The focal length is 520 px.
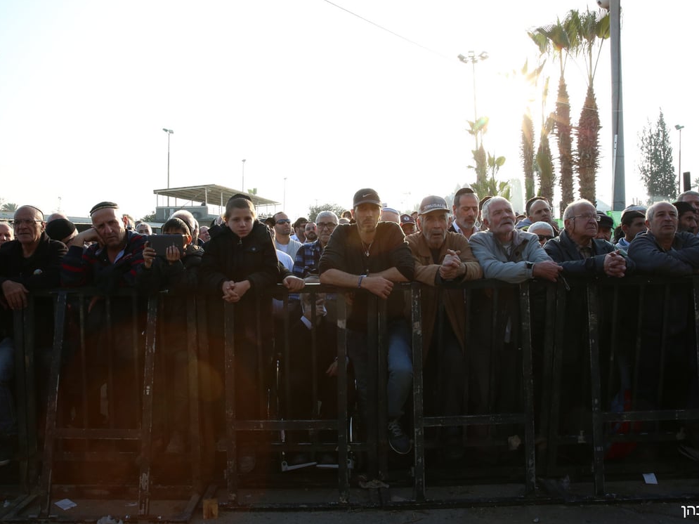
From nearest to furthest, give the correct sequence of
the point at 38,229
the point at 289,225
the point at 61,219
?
the point at 38,229
the point at 61,219
the point at 289,225

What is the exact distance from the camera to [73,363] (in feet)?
13.0

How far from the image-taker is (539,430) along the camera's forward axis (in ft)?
13.2

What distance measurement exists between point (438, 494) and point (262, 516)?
1.29 metres

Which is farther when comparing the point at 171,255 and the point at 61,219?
the point at 61,219

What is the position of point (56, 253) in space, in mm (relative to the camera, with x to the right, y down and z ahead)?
(-2383, -71, 4212)

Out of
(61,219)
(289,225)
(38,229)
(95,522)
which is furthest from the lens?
(289,225)

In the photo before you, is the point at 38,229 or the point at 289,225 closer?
the point at 38,229

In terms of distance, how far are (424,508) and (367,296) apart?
152cm

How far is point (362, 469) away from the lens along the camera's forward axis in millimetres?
4142

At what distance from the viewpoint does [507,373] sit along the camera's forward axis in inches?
159

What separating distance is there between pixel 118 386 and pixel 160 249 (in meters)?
1.11

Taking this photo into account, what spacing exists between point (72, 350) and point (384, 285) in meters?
2.43

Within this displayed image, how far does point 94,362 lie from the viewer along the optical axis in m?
3.95

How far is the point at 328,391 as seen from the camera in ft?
14.4

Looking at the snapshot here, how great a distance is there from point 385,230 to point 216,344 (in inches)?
62.6

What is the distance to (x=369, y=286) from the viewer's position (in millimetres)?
3786

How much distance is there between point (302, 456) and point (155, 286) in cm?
176

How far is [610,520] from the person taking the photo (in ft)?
11.4

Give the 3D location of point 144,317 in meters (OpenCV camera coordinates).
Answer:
(-1.59, 0.43, 4.02)

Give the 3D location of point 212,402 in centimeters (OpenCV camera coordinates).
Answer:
(-104, 107, 399)

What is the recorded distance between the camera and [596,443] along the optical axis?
376 cm
